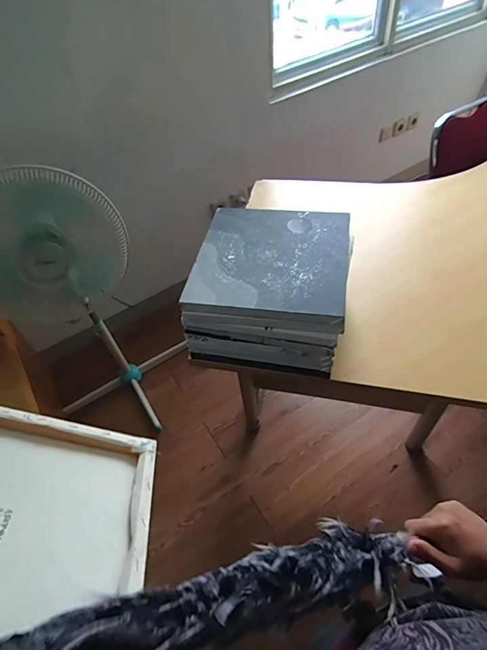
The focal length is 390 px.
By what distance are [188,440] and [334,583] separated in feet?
3.896

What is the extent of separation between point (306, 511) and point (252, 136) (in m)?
1.477

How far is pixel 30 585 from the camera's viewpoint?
36.3 centimetres

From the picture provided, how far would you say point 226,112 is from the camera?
1.521m

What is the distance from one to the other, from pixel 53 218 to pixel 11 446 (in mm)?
876

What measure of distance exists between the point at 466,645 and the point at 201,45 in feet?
5.268

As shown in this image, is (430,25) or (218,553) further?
(430,25)

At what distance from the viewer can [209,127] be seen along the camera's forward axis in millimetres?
1540

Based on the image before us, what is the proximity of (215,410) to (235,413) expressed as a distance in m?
0.087

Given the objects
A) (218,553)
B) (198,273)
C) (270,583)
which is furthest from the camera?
(218,553)

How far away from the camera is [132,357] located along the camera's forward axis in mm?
1717

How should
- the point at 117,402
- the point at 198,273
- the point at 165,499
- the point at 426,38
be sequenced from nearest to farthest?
the point at 198,273 < the point at 165,499 < the point at 117,402 < the point at 426,38

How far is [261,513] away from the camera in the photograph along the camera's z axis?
1356 mm

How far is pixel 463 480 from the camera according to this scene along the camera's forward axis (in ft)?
4.523

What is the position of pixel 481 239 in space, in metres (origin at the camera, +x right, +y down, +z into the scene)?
(0.649, -0.232, 1.065)

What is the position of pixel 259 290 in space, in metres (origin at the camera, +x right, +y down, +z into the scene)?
(0.029, -0.063, 0.720)

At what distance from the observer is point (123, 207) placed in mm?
1594

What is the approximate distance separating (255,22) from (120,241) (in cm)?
93.7

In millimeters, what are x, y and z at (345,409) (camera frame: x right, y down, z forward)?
(398, 329, 1523)

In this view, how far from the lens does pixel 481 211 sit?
1.072 metres

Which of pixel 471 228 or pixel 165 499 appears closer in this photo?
pixel 471 228

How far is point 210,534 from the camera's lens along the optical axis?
1.289m

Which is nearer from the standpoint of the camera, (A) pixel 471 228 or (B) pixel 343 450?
(A) pixel 471 228
